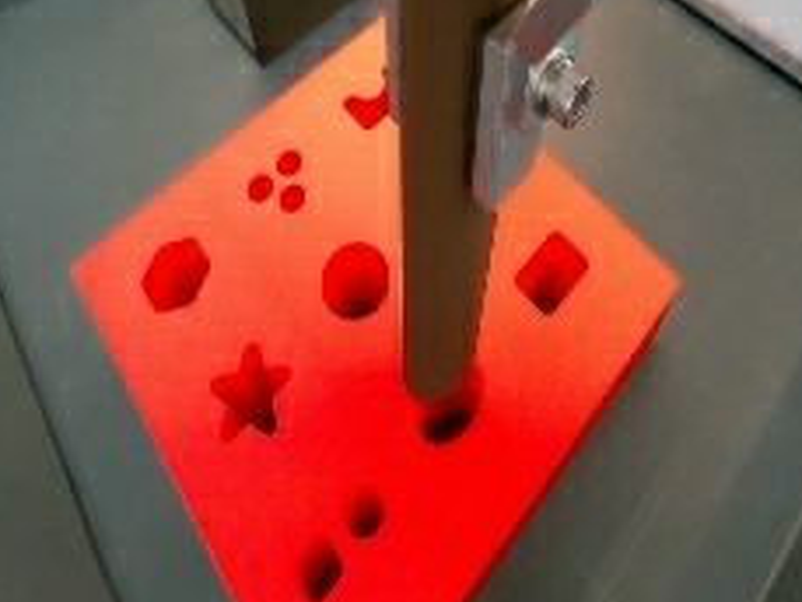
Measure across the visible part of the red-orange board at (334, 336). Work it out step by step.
Physical size ~ 22.8 cm
Edge pixels: (180, 182), (519, 521)
Apparent size = sqrt((519 - 180)**2 + (521 - 182)**2) = 479 px
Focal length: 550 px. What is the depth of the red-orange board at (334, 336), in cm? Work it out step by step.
Distance = focal length * physical size / apparent size = 550 * 22.8 / 479 = 26.2 cm
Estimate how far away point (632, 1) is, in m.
0.451
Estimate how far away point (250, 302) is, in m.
0.279
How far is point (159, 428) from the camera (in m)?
0.251
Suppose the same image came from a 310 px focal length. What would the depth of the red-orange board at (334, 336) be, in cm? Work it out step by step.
Distance = focal length * physical size / apparent size = 310 * 22.8 / 479 = 14.8 cm
